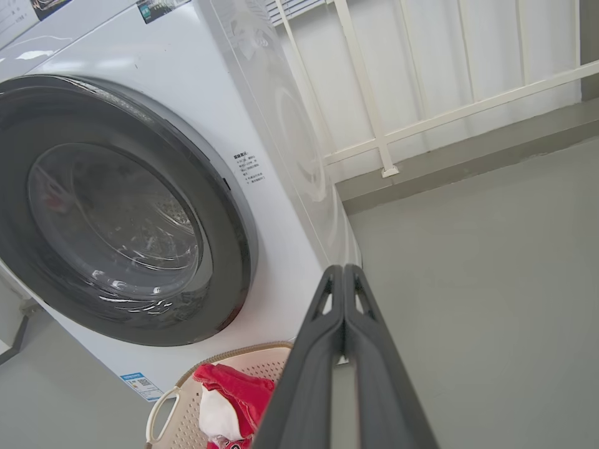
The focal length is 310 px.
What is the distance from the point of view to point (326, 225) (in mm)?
685

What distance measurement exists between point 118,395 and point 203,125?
3.133ft

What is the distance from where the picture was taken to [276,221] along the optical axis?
52.0cm

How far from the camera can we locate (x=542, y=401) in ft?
1.432

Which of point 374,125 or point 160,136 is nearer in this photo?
point 160,136

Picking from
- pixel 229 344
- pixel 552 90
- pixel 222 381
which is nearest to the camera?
pixel 222 381

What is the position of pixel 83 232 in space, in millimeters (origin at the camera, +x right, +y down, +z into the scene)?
(-435, 17, 661)

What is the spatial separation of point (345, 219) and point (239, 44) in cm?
59.2

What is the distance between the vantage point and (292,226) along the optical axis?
51.9cm

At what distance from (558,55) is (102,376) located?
2152 millimetres

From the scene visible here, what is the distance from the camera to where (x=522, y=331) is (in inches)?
22.19

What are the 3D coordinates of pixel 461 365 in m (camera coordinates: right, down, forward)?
(0.324, 0.283, 0.562)

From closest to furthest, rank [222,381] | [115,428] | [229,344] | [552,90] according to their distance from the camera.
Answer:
[222,381], [229,344], [115,428], [552,90]

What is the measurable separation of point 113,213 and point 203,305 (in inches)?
9.63

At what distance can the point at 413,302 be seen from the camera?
30.64 inches

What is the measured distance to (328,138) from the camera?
1.497m

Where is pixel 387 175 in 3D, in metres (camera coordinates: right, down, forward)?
(0.408, -0.227, 1.407)

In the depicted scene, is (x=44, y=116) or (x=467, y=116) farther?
(x=467, y=116)

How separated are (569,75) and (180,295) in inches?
63.48

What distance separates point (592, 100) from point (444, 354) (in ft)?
4.685

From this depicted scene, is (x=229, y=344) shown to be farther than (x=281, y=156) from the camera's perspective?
Yes

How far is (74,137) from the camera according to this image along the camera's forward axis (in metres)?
0.493

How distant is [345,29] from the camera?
1181 mm
